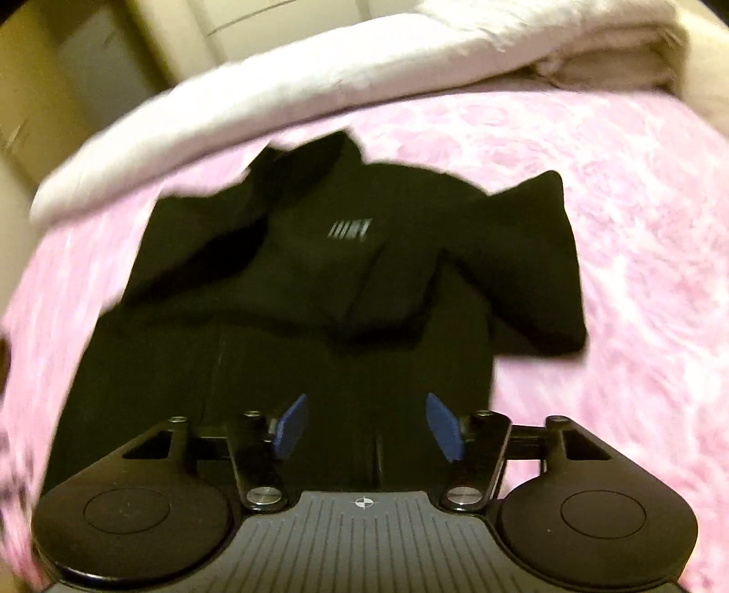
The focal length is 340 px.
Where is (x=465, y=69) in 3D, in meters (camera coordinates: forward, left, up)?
(0.424, -0.159, 0.404)

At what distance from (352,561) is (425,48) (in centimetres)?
61.5

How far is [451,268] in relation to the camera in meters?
0.244

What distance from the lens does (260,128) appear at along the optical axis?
496 millimetres

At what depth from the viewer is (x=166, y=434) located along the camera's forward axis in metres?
0.075

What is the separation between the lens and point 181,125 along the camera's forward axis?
49.4 centimetres

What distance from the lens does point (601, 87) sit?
1.351ft

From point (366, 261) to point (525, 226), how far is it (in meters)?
0.131

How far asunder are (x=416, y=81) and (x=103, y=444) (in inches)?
24.87

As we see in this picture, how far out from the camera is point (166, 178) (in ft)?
1.776

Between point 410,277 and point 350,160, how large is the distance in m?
0.197

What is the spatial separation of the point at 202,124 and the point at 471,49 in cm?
48.7

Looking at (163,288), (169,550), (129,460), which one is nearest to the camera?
(169,550)

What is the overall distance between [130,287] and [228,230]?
0.142m

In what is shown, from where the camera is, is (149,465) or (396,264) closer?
(149,465)

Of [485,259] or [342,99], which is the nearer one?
[485,259]

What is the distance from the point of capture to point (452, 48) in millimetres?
409

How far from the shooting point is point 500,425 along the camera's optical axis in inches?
3.27

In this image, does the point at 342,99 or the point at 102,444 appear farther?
the point at 342,99

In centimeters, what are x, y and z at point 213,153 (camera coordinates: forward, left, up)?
(52.3, 28.4, 30.4)

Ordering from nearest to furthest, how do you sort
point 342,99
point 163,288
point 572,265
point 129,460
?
point 129,460 → point 572,265 → point 163,288 → point 342,99

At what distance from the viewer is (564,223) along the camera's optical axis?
0.780 feet

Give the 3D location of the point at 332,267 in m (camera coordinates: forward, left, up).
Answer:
(0.264, 0.028, 0.040)
